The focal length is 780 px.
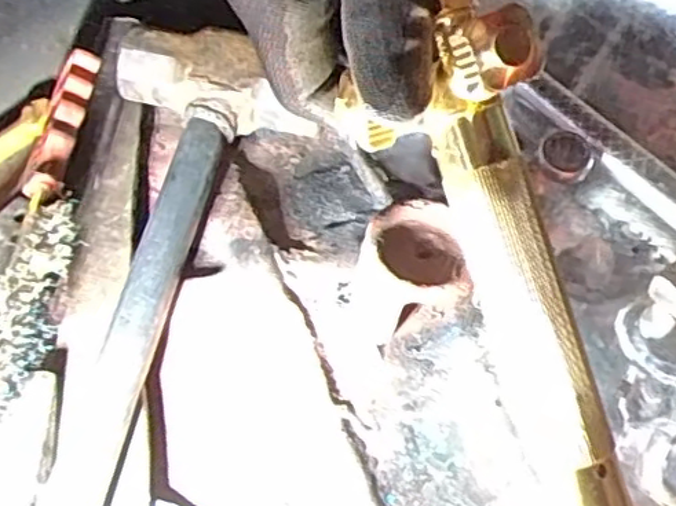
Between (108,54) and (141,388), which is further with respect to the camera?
(108,54)

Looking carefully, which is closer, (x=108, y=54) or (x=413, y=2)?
(x=413, y=2)

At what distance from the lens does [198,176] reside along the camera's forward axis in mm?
438

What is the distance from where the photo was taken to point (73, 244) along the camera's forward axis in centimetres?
42.0

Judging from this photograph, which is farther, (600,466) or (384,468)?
(384,468)

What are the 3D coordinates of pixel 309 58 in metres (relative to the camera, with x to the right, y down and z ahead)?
(-0.009, -0.064, 0.255)

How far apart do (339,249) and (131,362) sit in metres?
0.12

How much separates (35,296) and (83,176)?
9.9 centimetres

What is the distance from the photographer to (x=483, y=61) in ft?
0.72

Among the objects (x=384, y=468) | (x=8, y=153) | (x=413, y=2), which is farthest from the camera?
(x=8, y=153)

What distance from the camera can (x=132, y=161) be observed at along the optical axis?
1.569 feet

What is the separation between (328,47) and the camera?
0.26 m

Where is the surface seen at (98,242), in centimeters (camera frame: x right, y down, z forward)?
(-13.8, -0.6, 44.6)

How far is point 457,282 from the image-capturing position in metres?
0.35

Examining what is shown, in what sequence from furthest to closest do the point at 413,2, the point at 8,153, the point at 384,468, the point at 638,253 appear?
the point at 8,153 > the point at 638,253 > the point at 384,468 > the point at 413,2

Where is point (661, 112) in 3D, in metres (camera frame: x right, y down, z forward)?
(0.196, -0.085, 0.477)

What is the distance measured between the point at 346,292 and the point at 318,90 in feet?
0.52

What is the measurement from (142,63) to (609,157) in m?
0.28

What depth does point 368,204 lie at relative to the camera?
44.4cm

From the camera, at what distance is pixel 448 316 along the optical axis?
15.69 inches

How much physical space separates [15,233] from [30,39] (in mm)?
141

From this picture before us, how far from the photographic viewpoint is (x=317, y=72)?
0.847ft

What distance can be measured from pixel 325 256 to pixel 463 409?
10.8cm
